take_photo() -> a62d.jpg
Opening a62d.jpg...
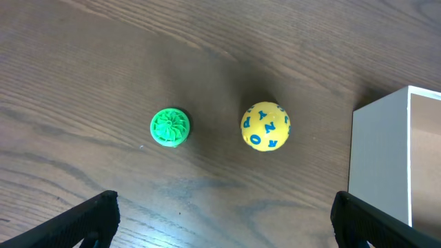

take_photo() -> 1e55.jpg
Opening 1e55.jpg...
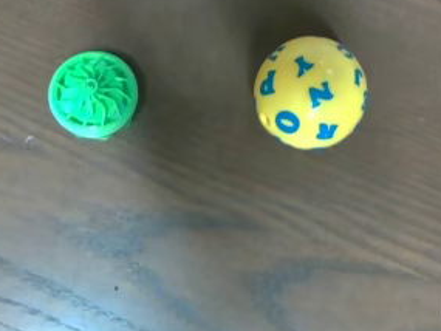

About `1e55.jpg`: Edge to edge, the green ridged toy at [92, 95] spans 2 in.
